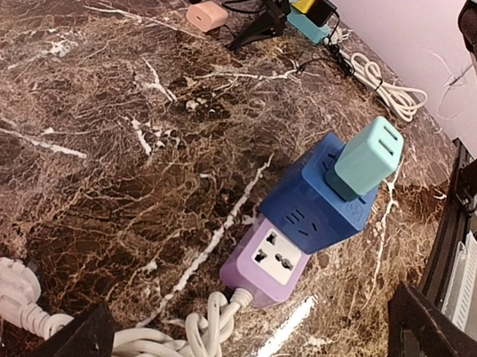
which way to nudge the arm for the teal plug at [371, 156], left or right right
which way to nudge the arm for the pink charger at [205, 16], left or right left
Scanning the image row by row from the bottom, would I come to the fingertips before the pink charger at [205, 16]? yes
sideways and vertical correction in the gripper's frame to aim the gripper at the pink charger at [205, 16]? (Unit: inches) 1.4 inches to the left, 4.3 inches up
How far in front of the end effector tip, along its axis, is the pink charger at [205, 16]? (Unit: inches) 14.4 inches
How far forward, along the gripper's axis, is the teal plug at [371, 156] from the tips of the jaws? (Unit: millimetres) 86 millimetres
